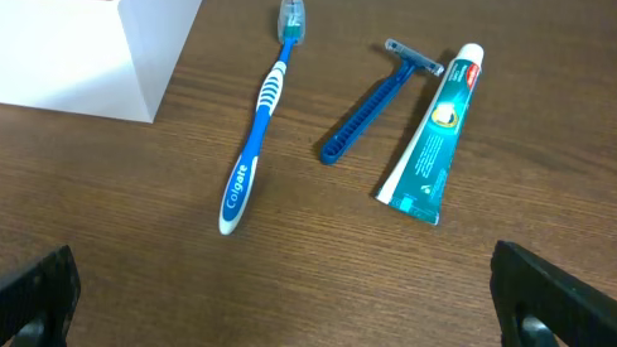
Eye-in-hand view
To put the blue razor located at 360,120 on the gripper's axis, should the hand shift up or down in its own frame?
Move the gripper down.
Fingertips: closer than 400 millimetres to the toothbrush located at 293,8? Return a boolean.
True
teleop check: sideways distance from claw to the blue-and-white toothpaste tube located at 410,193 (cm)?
My estimate is 7.6 centimetres to the right.
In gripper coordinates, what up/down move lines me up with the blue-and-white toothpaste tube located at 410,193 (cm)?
Move 6.3 centimetres down.
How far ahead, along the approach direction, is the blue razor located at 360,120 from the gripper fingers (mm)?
Roughly 169 millimetres ahead of the tips.
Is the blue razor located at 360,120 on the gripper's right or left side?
Confirmed: right.
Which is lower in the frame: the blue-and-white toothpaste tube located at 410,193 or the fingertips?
The fingertips are lower in the frame.
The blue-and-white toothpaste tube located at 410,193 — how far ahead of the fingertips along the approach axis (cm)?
12.1 centimetres in the pointing direction.
